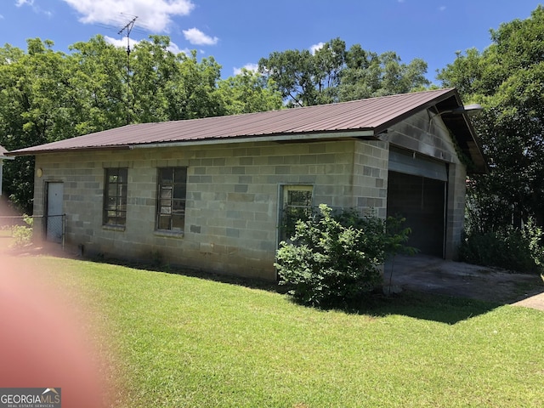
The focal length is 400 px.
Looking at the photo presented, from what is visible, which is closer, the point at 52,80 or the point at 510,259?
the point at 510,259

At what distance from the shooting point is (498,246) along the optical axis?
453 inches

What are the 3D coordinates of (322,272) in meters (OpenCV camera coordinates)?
(0.81, 1.10, 6.43)

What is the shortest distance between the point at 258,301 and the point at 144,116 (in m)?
20.2

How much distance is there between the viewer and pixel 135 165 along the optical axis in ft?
35.5

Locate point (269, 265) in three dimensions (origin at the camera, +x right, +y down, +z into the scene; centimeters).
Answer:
(-4, 128, 835)

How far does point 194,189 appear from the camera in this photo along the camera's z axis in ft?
31.7

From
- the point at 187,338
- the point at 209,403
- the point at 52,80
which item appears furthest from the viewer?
the point at 52,80

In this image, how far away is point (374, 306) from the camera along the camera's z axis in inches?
264

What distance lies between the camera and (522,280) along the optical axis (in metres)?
9.58

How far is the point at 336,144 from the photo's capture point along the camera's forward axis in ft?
24.7

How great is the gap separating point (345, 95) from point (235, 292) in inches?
1280

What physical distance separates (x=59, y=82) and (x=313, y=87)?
2684 centimetres

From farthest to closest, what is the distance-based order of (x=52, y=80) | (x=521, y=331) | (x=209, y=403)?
(x=52, y=80) > (x=521, y=331) > (x=209, y=403)

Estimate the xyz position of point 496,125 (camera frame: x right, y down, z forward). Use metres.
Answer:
(7.25, -2.54, 12.95)

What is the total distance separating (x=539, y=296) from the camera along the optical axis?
7.99m

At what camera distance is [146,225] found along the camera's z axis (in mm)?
10578

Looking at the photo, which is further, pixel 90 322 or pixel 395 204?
pixel 395 204

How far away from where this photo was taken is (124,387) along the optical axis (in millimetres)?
3412

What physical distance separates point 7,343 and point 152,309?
6.13ft

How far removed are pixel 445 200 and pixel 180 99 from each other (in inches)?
709

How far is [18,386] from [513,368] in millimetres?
4804

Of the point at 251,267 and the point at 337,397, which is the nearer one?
the point at 337,397
